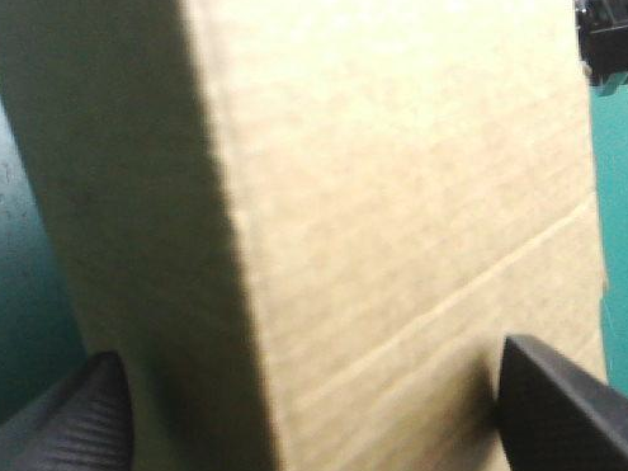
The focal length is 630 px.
Question: Checking: how far is pixel column 176, row 370 from my camera right now?
Answer: 114mm

Question: Say the depth of pixel column 574, row 320.
Answer: 156mm

Question: Estimate the distance from the camera to pixel column 419, row 48.
Answer: 107mm

Question: How far from the camera would you say pixel column 189, row 323 is?
Answer: 103mm

Question: From the camera, how far is pixel column 589, row 433?
Answer: 87mm

